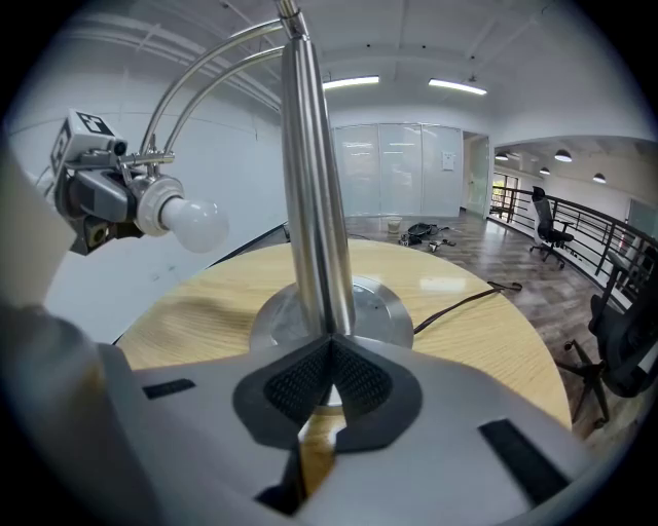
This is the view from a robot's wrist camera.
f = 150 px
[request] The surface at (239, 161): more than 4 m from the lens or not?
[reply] no
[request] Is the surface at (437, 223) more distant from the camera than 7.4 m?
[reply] no
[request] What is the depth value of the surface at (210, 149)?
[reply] about 1.71 m
